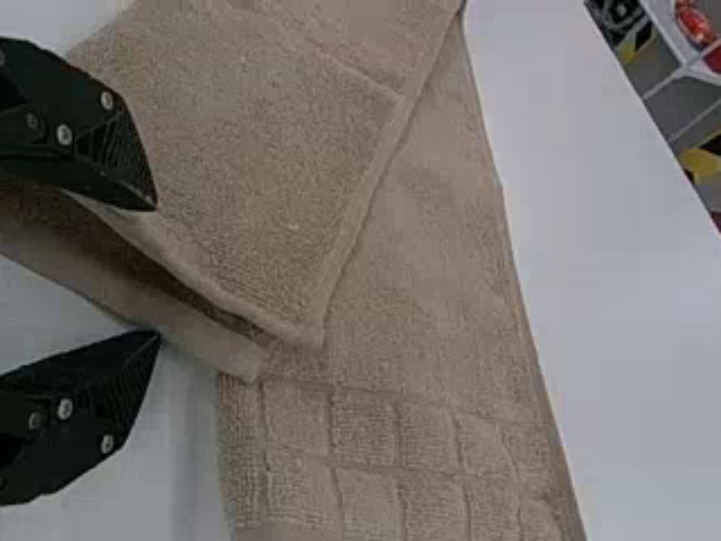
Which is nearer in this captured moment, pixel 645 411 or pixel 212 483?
pixel 212 483

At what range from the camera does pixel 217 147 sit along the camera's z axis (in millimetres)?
244

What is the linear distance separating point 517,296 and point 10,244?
24.8 cm

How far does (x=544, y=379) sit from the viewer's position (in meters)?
0.260

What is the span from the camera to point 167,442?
177mm

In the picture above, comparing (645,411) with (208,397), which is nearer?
(208,397)

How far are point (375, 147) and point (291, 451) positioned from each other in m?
0.179

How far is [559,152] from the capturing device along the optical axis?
0.394m

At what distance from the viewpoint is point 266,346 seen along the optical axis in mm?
205

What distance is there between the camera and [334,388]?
0.690ft

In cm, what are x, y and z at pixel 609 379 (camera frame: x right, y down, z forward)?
(14.5, 6.4, 29.4)

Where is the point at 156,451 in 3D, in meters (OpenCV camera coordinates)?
(-0.075, 0.066, 0.174)

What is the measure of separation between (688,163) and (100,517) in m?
2.402

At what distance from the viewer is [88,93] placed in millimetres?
146

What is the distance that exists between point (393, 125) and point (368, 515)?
0.219 metres

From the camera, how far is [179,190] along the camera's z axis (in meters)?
0.223

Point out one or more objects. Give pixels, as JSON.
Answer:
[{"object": "grid-like woven band", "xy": [397, 451]}]

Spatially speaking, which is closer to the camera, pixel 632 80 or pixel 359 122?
pixel 359 122
